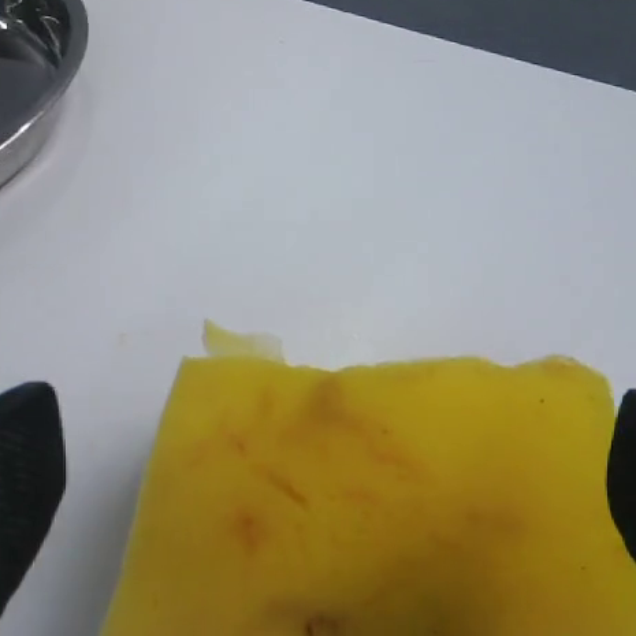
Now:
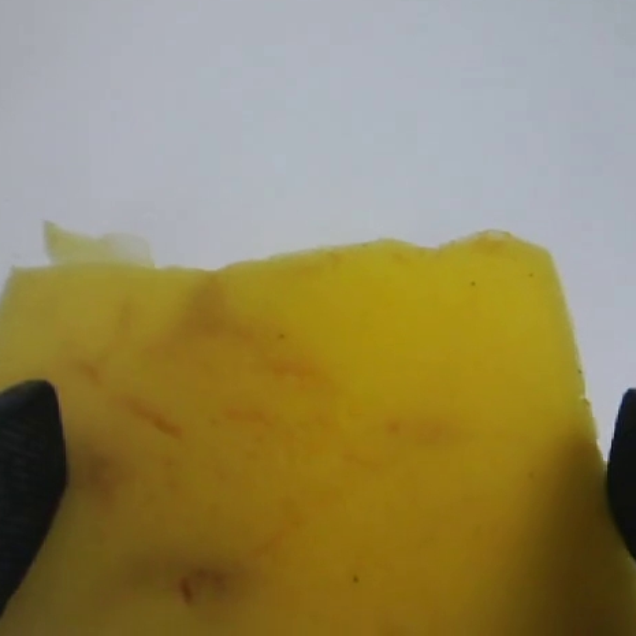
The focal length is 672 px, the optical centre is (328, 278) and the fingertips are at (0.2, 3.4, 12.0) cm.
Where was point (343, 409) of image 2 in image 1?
[432, 497]
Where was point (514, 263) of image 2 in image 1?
[577, 386]
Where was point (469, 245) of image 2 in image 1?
[540, 367]
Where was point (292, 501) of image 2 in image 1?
[389, 568]
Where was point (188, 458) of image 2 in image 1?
[309, 523]
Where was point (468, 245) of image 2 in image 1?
[539, 367]
